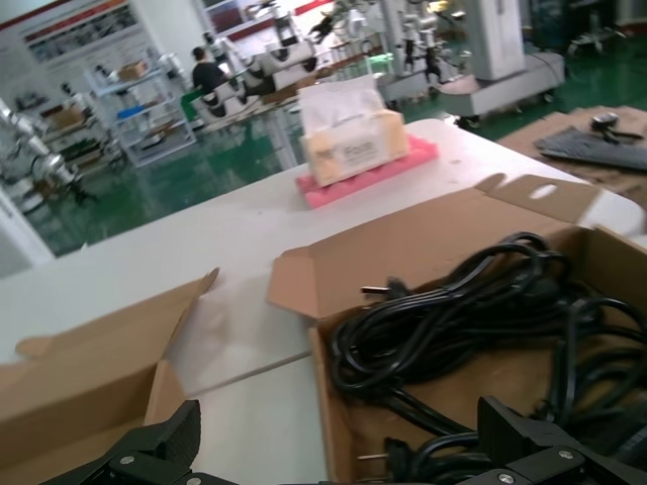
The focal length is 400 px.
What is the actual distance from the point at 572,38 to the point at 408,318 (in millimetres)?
3422

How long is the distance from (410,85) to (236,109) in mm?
1678

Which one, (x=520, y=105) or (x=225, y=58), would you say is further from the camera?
(x=225, y=58)

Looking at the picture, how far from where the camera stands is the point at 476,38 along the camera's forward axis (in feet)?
7.581

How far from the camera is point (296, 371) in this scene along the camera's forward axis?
36.8 centimetres

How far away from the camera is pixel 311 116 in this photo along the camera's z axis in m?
0.629

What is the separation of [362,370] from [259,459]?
11.5 centimetres

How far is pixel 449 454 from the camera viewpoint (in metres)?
0.222

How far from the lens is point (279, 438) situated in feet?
1.028

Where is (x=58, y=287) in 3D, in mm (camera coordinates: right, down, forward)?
(-537, 87, 789)

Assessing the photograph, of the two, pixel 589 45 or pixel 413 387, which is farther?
pixel 589 45

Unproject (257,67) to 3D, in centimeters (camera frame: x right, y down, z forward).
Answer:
(-31.7, -83.0, 184.8)

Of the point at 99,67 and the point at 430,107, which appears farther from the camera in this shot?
the point at 99,67

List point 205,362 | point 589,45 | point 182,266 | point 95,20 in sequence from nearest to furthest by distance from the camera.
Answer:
point 205,362 < point 182,266 < point 589,45 < point 95,20

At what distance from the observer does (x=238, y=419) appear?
34.3cm

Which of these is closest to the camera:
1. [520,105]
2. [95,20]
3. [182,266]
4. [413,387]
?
[413,387]

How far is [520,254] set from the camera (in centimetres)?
30.8

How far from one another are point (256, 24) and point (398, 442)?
17.946 ft

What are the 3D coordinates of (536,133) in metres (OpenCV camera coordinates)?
(0.806, -0.421, 1.499)

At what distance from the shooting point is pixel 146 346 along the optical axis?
1.369 feet

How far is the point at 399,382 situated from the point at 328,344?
7.1 centimetres

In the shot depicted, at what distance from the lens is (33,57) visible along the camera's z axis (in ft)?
15.662

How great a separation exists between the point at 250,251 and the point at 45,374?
0.301m
